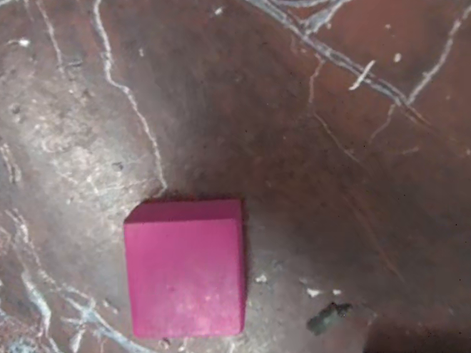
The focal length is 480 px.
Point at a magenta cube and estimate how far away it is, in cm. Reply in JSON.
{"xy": [184, 237], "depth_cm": 12.2}
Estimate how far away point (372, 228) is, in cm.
13.6
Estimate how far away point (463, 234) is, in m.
0.135
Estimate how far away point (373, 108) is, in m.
0.130
